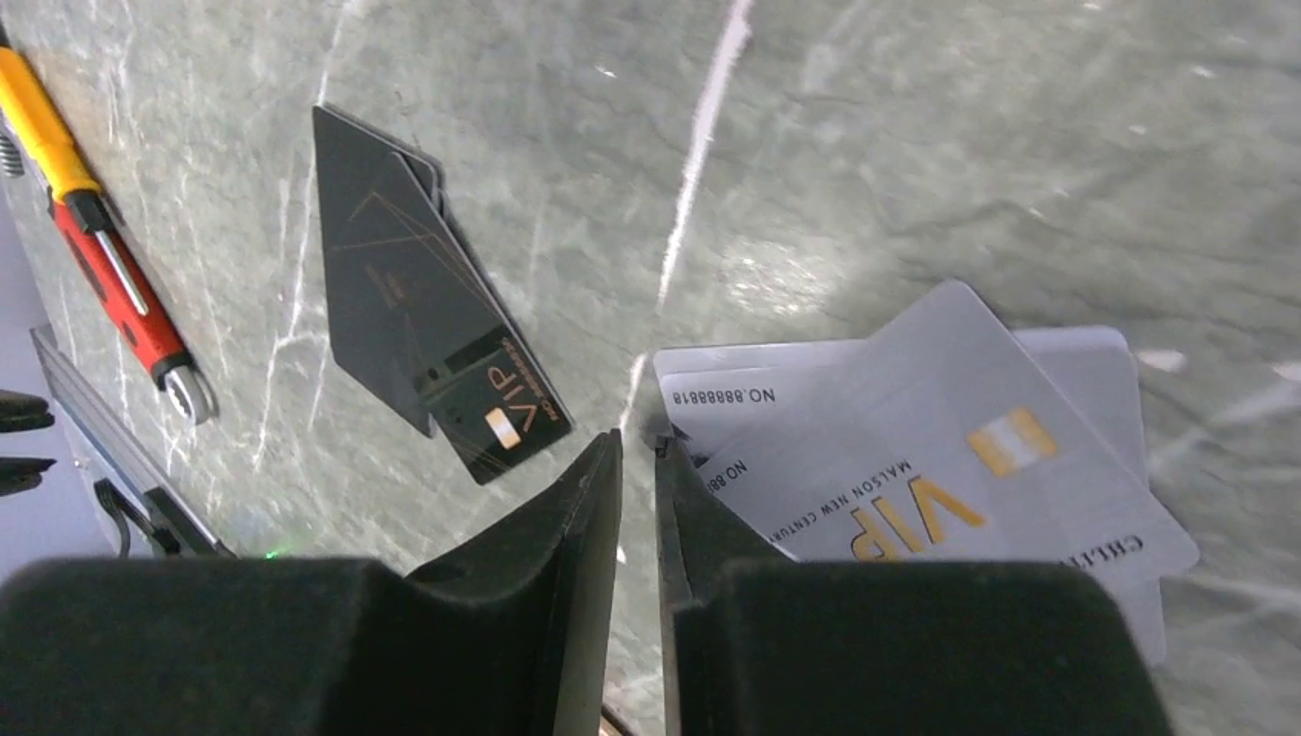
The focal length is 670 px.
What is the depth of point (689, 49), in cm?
11.6
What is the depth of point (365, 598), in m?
0.032
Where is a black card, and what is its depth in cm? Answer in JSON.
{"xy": [422, 302], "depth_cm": 18.7}
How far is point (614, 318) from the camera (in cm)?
14.9
